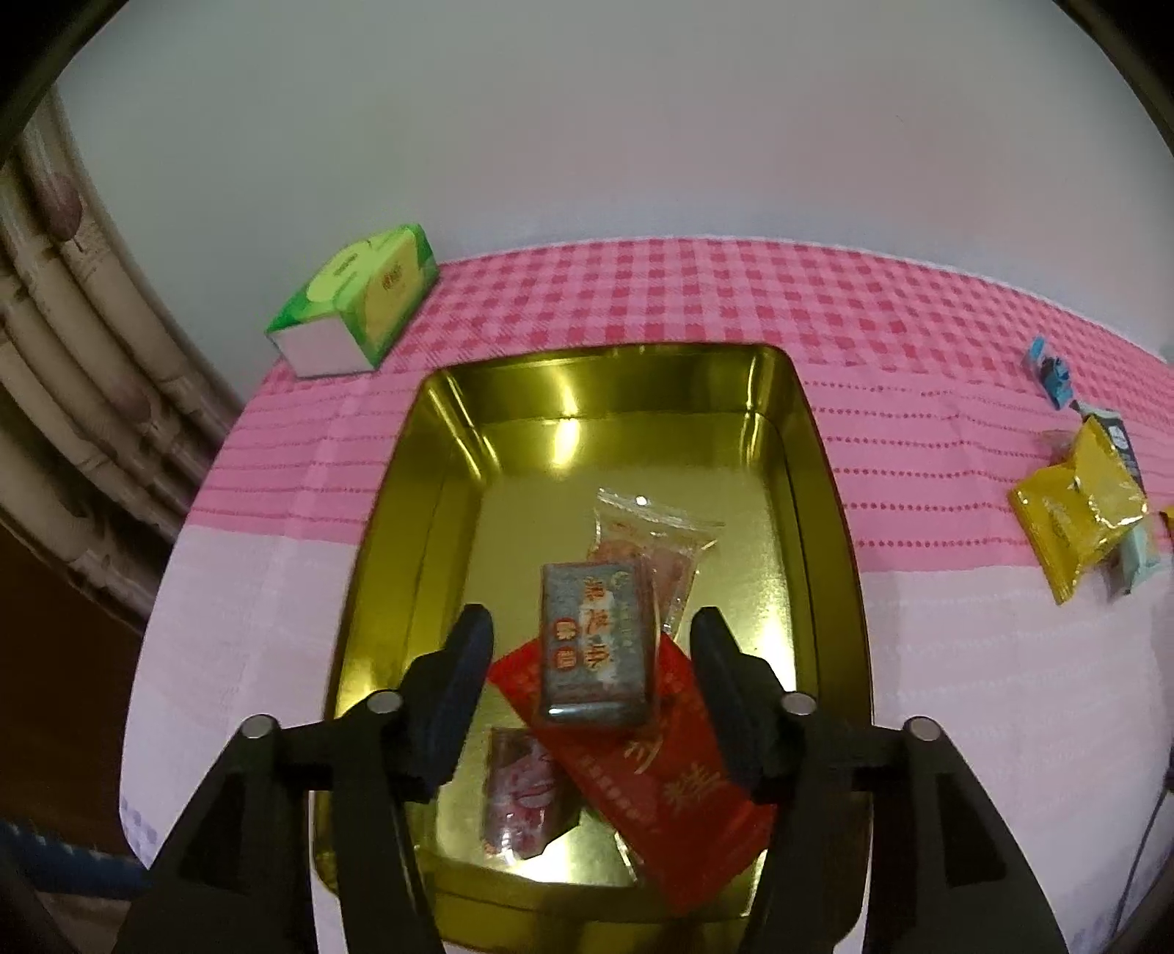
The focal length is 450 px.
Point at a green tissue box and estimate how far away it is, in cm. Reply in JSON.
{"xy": [360, 301], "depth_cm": 27.4}
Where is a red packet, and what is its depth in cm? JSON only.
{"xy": [676, 793], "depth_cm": 10.7}
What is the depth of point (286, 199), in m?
0.318
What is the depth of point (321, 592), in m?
0.209
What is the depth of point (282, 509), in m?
0.246
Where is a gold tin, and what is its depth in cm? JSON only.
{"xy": [830, 514], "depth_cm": 14.6}
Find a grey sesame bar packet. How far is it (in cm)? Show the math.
Pixel: (596, 654)
Edges: (538, 642), (657, 642)
Size in pixels = 657 - 538 = 119 px
Real size ≈ 3.4 cm
Distance from the camera = focal length * real size / size in pixels = 450 * 3.4 / 119 = 12.9 cm
